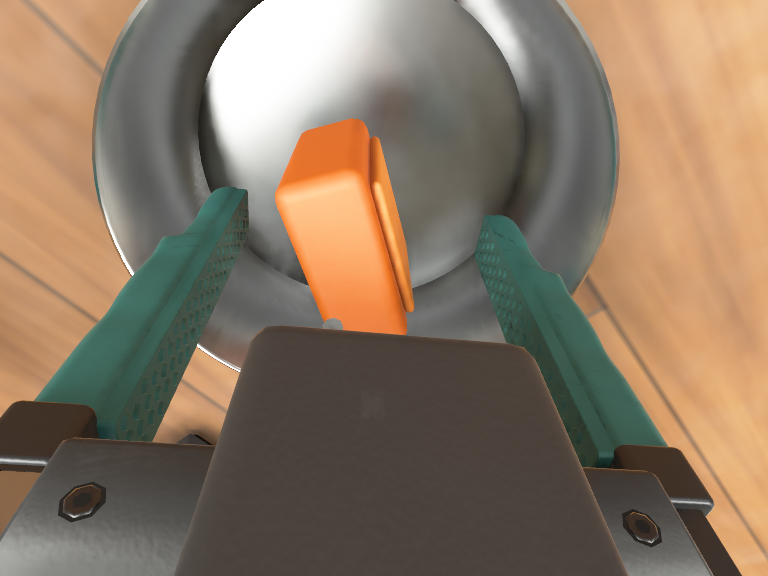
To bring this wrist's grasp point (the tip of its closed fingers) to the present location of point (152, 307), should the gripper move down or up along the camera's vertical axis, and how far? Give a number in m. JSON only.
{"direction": "down", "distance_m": 0.027}

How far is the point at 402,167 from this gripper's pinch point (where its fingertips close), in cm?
6.9

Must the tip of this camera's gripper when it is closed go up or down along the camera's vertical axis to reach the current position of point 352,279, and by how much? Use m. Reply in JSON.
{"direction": "down", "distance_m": 0.021}

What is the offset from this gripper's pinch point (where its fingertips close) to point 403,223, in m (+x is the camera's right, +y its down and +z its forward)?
(0.016, -0.010, 0.074)

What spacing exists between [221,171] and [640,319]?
0.250 meters

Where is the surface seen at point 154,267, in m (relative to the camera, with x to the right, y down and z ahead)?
(-0.054, -0.005, 0.112)

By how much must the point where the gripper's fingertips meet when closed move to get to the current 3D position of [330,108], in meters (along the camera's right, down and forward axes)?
(-0.017, -0.057, 0.043)

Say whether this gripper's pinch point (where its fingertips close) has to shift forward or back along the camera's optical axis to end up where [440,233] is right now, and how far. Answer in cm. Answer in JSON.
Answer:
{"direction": "forward", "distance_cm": 7.8}

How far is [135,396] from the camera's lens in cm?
8.3

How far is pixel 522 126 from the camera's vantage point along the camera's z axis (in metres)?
0.216

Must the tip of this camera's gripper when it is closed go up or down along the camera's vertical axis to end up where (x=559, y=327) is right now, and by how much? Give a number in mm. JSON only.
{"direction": "down", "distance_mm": 32}

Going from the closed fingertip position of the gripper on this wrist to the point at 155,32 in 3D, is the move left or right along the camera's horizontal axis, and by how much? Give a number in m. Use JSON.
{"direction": "left", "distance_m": 0.063}

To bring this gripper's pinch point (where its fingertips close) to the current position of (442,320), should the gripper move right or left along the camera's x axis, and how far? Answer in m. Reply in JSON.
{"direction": "right", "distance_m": 0.036}

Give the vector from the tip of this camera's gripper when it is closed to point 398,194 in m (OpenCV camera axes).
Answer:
(0.013, -0.023, 0.066)

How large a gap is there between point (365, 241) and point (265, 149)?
128 millimetres

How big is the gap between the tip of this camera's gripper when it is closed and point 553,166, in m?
0.088

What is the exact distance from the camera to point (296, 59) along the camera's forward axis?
0.198 meters

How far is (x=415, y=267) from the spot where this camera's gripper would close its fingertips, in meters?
0.093

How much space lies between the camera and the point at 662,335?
0.293 m

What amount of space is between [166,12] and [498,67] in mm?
129
